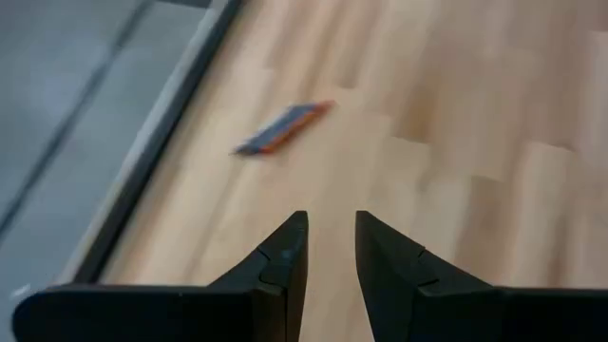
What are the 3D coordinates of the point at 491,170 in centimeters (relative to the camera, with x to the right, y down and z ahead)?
(17.6, -0.3, 29.0)

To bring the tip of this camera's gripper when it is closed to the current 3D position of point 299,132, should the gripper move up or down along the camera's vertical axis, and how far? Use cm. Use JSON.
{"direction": "up", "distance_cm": 6.4}

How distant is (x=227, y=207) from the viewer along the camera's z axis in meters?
0.323

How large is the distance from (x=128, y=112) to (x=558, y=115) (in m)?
1.688

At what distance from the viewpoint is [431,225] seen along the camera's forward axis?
0.928 ft

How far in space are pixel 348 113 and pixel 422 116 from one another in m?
0.077

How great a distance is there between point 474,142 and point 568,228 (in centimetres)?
10.6

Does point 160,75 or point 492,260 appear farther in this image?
point 160,75

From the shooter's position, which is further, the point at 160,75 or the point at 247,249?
the point at 160,75

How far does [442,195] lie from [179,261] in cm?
26.8

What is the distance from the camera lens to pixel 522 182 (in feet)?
0.924

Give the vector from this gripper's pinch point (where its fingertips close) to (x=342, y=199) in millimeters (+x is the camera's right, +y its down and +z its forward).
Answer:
(26, 6, 196)

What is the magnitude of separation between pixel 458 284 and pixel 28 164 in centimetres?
203.8

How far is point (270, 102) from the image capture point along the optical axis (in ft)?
1.175

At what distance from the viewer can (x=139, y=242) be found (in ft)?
1.068

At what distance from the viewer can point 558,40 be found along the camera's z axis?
323 millimetres

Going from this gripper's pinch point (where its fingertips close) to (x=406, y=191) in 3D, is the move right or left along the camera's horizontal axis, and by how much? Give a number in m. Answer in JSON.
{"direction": "right", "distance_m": 0.087}

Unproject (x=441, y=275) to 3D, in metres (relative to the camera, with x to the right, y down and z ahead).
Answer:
(0.028, 0.021, 0.063)

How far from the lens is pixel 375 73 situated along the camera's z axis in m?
0.347

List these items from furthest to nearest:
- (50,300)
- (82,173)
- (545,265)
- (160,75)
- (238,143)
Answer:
(160,75), (82,173), (238,143), (545,265), (50,300)

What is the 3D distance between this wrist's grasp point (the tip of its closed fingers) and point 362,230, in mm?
16

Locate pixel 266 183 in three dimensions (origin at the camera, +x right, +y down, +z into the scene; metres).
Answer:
(-0.041, 0.011, 0.324)

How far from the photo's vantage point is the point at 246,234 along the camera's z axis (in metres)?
0.310

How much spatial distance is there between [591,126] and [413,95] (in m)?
0.165

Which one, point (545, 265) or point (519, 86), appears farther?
point (519, 86)

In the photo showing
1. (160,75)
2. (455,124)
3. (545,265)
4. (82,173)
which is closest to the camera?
(545,265)

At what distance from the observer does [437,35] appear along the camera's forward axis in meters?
0.351
